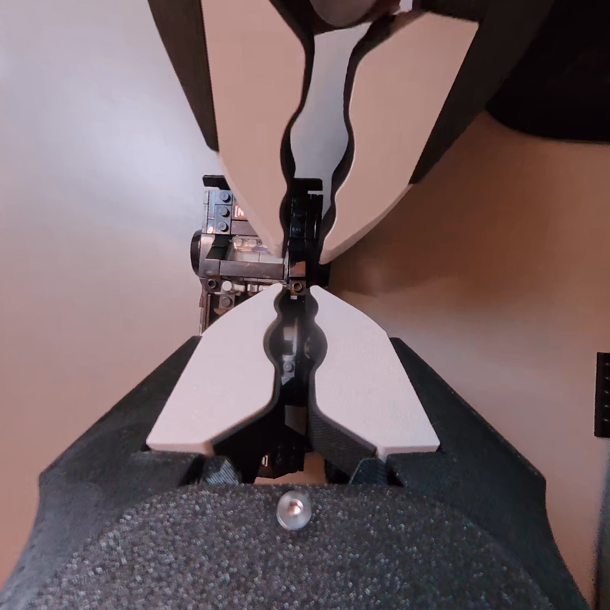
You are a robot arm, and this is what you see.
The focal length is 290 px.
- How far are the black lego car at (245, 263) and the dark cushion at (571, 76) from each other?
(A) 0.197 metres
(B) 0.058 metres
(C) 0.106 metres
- (A)
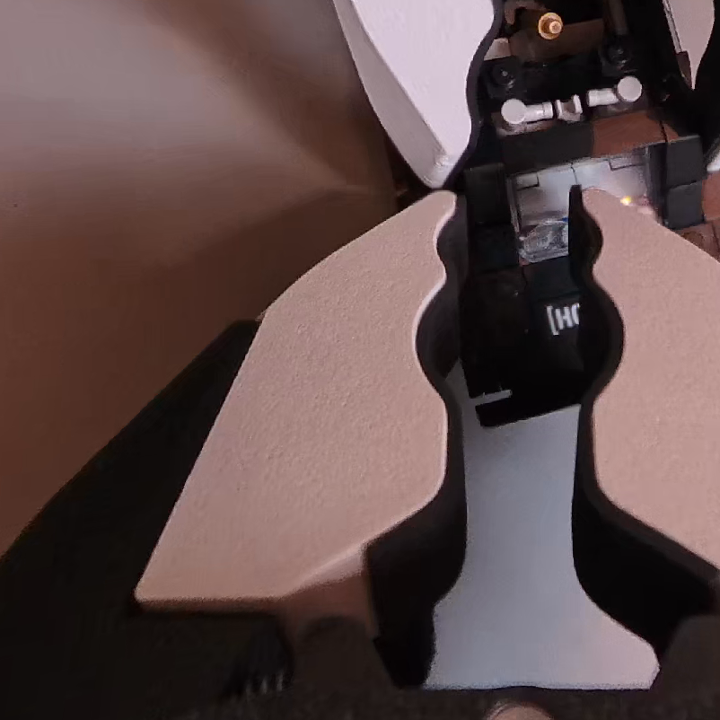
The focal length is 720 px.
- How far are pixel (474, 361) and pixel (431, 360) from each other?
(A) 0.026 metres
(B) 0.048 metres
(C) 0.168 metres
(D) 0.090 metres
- (B)
